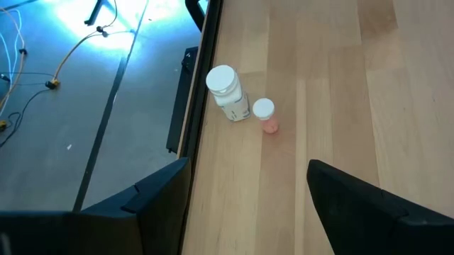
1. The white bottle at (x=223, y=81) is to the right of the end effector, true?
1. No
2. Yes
1.
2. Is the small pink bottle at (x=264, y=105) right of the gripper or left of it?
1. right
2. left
1.
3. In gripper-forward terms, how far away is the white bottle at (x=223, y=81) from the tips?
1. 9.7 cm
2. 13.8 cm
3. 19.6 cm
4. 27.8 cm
3.
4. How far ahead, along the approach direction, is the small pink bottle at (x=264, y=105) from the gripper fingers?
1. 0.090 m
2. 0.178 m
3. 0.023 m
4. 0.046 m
2.
